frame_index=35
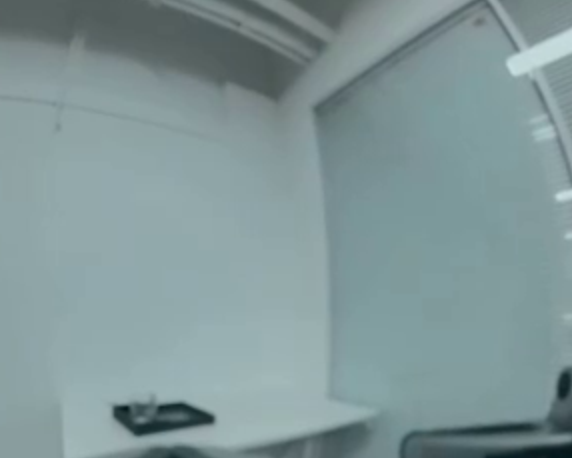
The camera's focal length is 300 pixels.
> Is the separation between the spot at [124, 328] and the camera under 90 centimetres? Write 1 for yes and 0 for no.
0
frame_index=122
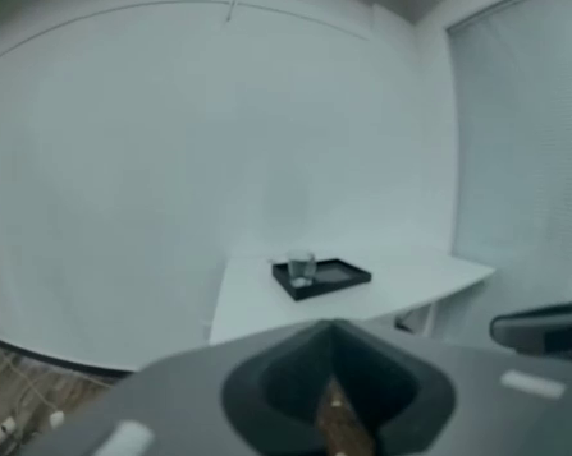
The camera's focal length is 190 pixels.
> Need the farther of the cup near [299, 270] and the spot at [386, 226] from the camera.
The spot at [386, 226].
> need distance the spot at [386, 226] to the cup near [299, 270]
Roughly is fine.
About 76 centimetres.
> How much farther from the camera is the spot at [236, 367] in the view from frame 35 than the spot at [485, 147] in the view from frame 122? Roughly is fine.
77 centimetres.
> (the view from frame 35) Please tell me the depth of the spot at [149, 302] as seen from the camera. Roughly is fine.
About 117 centimetres.
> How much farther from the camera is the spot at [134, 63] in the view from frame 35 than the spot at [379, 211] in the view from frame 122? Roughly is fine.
45 centimetres.
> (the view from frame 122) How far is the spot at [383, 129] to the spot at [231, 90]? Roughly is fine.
About 84 centimetres.
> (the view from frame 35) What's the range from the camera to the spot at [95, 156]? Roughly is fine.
About 118 centimetres.
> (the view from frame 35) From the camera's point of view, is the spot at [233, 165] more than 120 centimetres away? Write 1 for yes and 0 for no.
1
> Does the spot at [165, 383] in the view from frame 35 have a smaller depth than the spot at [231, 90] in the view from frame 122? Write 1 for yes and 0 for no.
0
